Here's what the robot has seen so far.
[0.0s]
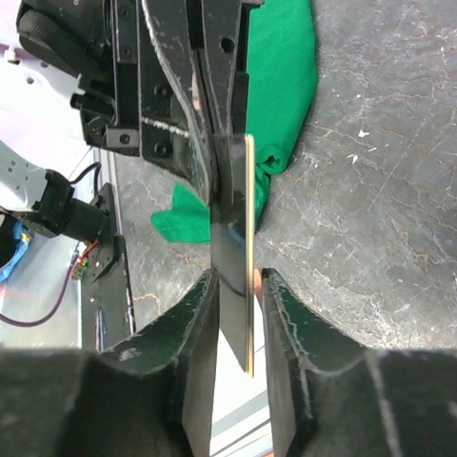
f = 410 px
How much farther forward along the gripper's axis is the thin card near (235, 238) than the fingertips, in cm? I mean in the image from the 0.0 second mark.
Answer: 1.6 cm
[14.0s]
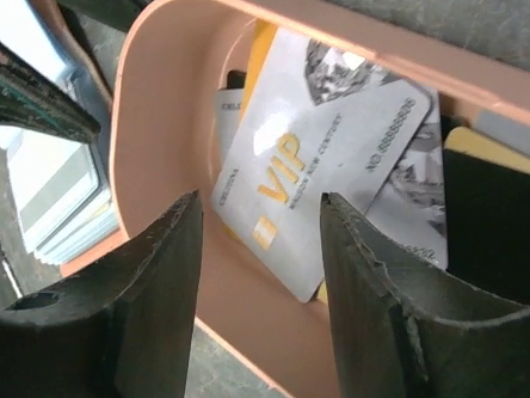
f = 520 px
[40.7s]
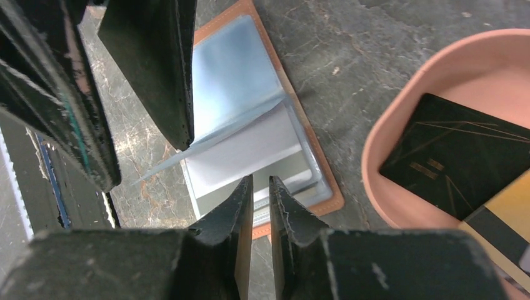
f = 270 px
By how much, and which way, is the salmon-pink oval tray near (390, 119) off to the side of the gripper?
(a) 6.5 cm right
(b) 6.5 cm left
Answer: (a)
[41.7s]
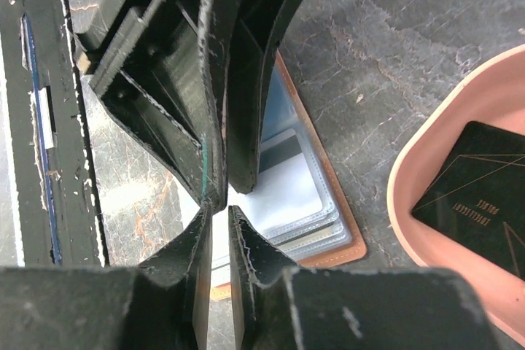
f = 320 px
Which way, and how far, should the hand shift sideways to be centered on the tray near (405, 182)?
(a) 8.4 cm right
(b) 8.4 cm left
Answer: (a)
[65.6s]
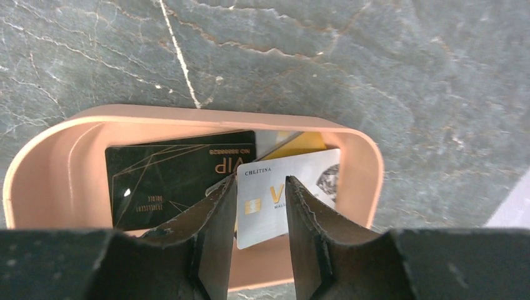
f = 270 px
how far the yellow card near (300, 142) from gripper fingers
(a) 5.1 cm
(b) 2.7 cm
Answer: (a)
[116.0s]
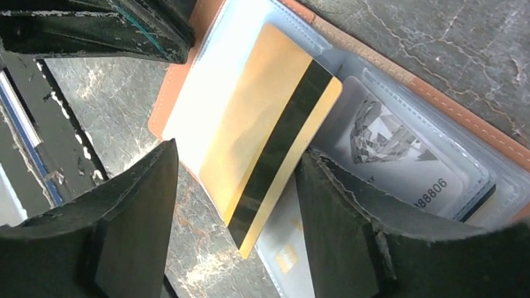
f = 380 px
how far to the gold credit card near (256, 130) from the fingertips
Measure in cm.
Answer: 1.3 cm
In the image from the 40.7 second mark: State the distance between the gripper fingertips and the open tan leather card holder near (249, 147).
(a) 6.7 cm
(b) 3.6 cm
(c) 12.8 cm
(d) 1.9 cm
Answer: (b)
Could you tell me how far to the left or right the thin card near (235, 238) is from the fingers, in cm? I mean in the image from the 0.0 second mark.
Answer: 0.2 cm left
